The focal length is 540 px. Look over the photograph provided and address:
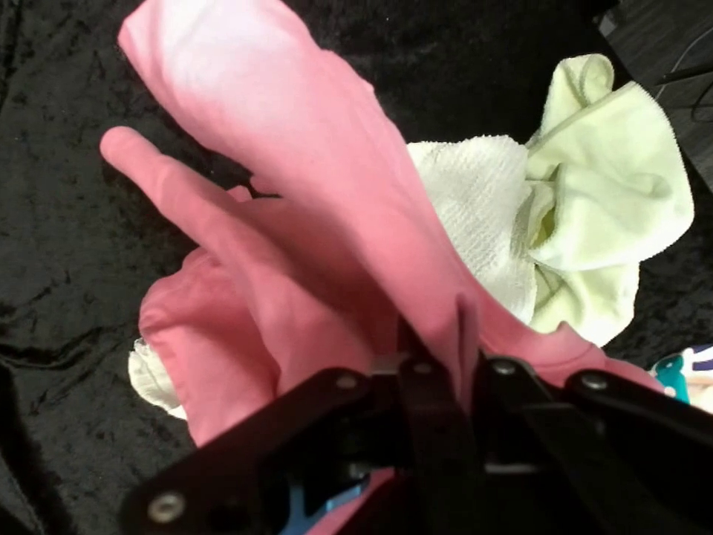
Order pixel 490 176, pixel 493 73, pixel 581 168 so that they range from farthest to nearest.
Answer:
pixel 493 73 → pixel 581 168 → pixel 490 176

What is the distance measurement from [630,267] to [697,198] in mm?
146

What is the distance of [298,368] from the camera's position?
0.181 metres

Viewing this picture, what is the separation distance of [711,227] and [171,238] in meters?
0.447

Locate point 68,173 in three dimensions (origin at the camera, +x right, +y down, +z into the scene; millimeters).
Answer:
(-211, -69, 390)

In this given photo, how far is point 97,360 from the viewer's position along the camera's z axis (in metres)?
0.409

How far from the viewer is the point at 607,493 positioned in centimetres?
8.1

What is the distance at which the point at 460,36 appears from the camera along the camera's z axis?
1.374 ft

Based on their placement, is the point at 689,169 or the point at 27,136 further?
the point at 689,169

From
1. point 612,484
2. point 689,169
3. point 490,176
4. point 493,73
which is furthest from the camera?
point 689,169

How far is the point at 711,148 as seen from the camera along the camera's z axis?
1346 millimetres

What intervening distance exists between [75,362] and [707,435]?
16.33 inches

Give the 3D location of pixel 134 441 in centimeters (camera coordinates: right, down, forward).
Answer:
(-17.6, 13.8, 42.3)

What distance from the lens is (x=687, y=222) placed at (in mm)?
379

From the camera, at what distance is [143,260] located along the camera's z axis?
0.406m

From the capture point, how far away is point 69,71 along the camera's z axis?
1.245 ft

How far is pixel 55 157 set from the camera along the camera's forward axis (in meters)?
0.388

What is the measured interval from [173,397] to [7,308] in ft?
0.486

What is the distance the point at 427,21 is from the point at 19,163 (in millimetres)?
318

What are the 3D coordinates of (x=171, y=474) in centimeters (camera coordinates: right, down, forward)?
(-3.1, 3.5, 9.0)

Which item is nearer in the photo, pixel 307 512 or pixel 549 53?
pixel 307 512

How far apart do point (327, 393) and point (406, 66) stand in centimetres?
35.4

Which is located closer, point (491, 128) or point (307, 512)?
point (307, 512)
